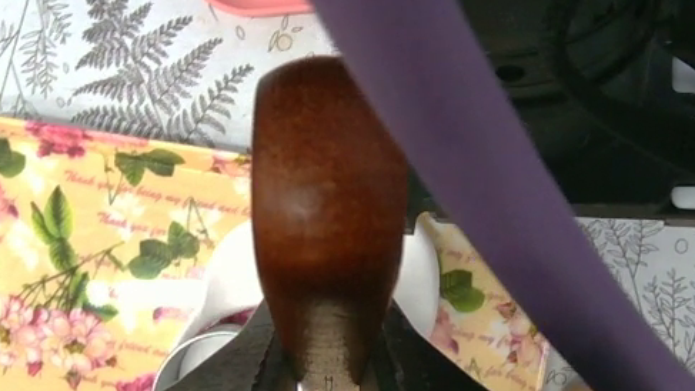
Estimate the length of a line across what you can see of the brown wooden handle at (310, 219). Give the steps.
Physical size ≈ 1.6 cm
Endpoints: (253, 219), (403, 219)
Size in pixels = 403 - 253 = 150 px
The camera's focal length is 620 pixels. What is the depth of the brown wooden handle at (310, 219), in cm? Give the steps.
Depth = focal length · physical size / size in pixels = 620 · 1.6 / 150 = 6.6 cm
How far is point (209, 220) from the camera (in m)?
0.29
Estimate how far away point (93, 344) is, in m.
0.30
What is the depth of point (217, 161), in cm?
28.6
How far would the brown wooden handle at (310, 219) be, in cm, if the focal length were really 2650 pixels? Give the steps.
Depth = focal length · physical size / size in pixels = 2650 · 1.6 / 150 = 28.3 cm
